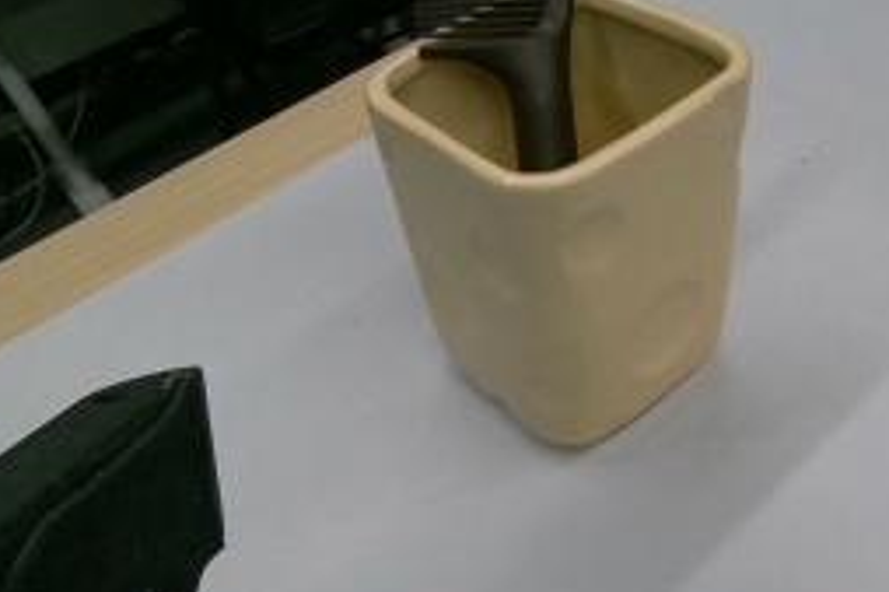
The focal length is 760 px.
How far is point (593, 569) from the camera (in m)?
0.226
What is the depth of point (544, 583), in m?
0.225
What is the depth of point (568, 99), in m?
0.227
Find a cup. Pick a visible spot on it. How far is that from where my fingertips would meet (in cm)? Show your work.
Where the fingertips would meet: at (603, 406), depth: about 11.2 cm
Cup: at (575, 236), depth: about 17.9 cm
Ahead = object depth - fingertip depth = 17.9 - 11.2 = 6.7 cm
Right of the fingertips: about 0.0 cm
Down from the fingertips: about -3.9 cm
Total distance = sqrt(ahead^2 + right^2 + down^2) = sqrt(6.7^2 + 0.0^2 + (-3.9)^2) = 7.8 cm
